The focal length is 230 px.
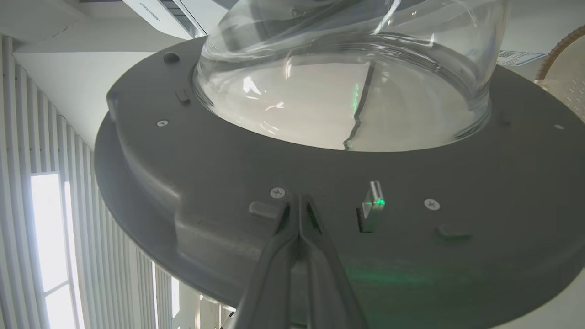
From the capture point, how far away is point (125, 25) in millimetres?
1852

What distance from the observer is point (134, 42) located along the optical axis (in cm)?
171.1

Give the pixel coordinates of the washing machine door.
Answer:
(206, 183)

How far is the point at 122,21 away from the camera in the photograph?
184.6 cm
